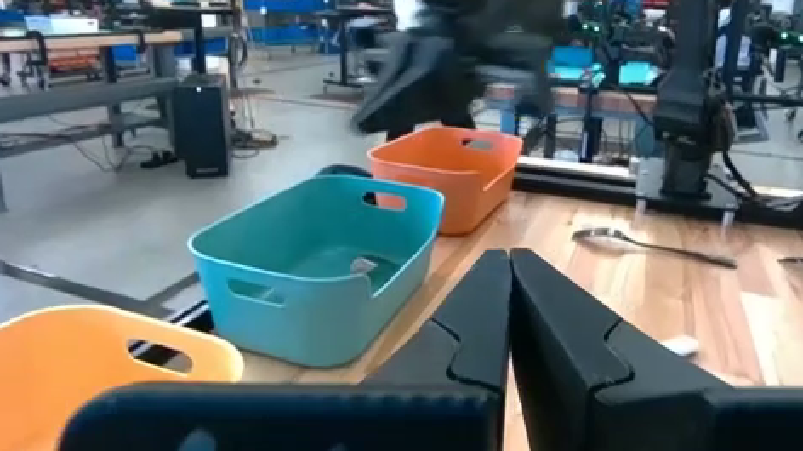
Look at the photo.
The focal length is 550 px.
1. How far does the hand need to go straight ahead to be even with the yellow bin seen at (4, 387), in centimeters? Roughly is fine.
~13 cm
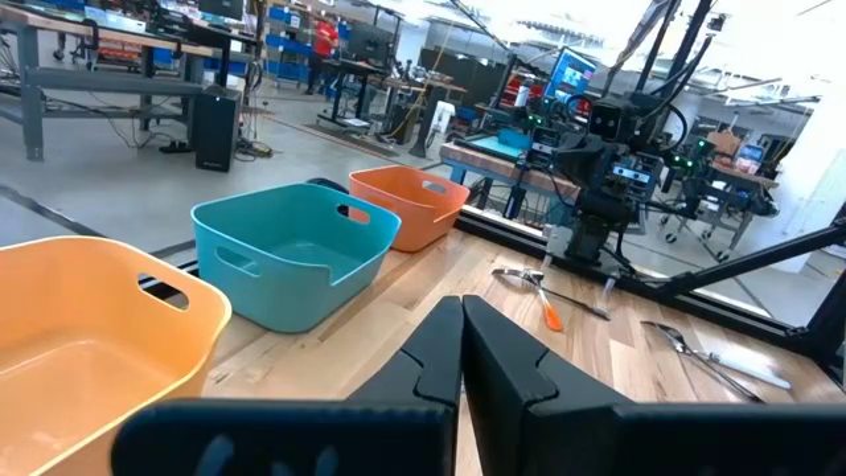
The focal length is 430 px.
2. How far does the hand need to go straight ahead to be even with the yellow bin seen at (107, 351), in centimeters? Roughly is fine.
~16 cm
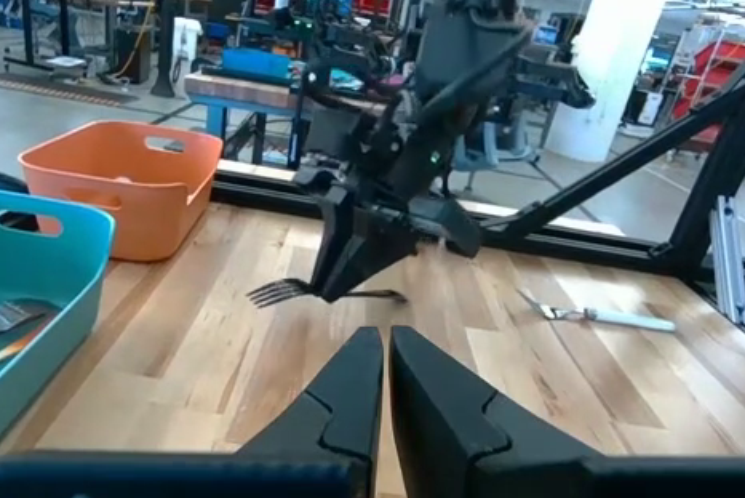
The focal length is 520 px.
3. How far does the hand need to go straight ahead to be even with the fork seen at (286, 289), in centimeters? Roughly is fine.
~33 cm
